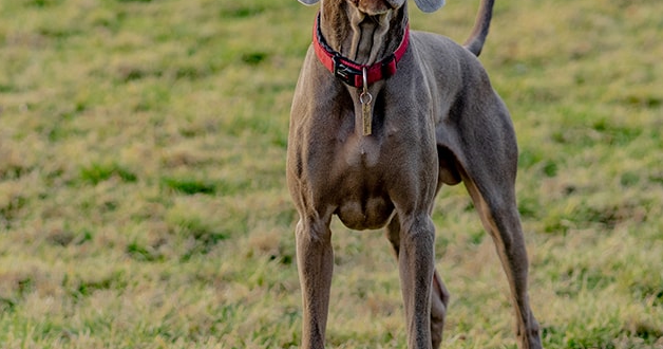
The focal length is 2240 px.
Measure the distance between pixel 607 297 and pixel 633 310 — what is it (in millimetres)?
534

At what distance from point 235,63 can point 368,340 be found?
854 cm

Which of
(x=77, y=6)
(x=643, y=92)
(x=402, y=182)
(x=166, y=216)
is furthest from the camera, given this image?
(x=77, y=6)

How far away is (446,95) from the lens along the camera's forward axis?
347 inches

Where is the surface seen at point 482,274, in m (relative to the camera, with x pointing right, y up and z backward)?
(0.82, -0.54, -12.15)

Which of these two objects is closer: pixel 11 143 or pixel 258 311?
pixel 258 311

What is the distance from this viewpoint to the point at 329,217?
317 inches

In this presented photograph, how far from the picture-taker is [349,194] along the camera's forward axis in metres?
7.86

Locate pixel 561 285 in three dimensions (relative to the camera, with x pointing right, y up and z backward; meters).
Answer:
(1.20, -0.58, -11.74)

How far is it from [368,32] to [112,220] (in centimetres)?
583

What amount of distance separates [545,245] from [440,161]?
150 inches

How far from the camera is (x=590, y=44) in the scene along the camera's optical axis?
1943 centimetres

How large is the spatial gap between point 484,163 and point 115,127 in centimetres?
723

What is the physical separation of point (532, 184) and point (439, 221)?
3.43 ft

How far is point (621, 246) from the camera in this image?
12608 mm

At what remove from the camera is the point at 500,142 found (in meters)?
9.16

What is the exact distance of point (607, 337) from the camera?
408 inches

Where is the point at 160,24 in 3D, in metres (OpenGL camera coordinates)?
(-1.53, 1.34, -20.14)

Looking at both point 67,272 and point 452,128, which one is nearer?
point 452,128

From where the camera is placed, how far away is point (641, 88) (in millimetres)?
17500

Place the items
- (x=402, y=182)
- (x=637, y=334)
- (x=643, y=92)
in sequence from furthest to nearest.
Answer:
1. (x=643, y=92)
2. (x=637, y=334)
3. (x=402, y=182)

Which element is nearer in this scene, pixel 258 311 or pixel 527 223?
pixel 258 311

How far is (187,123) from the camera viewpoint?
16.2 m
